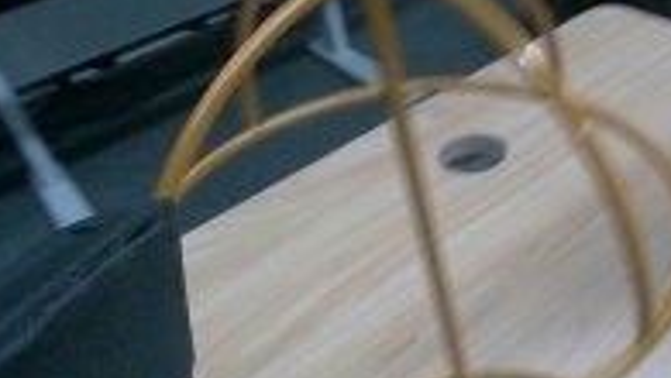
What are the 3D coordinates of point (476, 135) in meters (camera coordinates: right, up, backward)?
(0.108, 0.040, -0.558)

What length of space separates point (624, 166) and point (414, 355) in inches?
8.10

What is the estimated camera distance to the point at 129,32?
1.751 meters

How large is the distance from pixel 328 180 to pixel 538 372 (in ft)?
0.765

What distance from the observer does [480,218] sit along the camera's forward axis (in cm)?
48.2

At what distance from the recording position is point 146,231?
86 millimetres

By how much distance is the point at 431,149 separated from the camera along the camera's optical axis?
0.555 m

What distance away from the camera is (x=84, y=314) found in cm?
7.4

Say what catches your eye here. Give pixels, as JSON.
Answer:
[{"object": "stand", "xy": [424, 221]}]

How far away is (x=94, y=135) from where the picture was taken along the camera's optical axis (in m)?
1.950

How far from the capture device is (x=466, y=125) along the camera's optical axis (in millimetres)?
573

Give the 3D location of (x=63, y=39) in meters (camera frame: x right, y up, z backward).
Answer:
(-0.550, 0.309, -1.686)

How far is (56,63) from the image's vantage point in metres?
1.704

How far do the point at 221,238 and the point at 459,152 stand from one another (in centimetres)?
17.7

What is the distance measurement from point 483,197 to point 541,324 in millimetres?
121

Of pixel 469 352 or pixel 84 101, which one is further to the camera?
pixel 84 101

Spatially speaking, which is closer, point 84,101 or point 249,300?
point 249,300

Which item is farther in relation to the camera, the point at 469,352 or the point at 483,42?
the point at 483,42
